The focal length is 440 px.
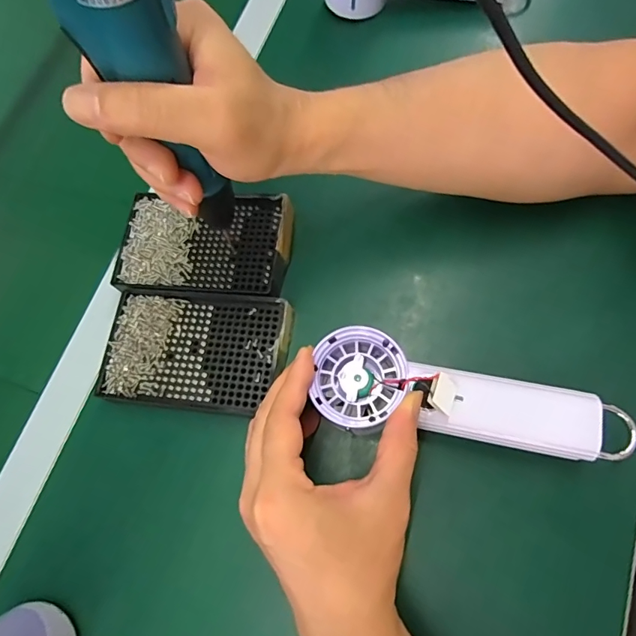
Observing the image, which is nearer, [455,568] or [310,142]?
[310,142]

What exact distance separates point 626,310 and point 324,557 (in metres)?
0.271

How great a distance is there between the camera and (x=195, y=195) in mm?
250

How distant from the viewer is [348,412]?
0.283m

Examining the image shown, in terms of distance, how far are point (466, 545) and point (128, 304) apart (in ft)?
0.997

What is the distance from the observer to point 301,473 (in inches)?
9.03

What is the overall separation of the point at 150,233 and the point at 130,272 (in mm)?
38

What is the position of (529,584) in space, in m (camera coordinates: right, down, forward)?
(0.135, 0.170, 0.283)

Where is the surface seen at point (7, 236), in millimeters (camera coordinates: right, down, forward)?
(-308, -81, 441)

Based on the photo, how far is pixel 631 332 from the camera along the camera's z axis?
314 mm

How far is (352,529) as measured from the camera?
22.3 cm

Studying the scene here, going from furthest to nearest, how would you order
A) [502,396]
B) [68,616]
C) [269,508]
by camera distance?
1. [68,616]
2. [502,396]
3. [269,508]

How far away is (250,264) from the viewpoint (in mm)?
360

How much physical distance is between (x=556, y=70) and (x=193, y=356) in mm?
310

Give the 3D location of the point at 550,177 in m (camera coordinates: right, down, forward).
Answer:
(0.159, -0.096, 0.303)

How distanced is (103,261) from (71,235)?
0.134ft

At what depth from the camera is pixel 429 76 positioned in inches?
10.68

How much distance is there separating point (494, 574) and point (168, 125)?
0.322 metres

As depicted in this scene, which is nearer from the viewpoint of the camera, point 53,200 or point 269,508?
point 269,508

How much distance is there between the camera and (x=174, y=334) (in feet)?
1.141

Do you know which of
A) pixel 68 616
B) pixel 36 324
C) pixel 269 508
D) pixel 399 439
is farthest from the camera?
pixel 36 324

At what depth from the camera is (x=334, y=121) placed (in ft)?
0.819

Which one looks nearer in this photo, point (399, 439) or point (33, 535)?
point (399, 439)
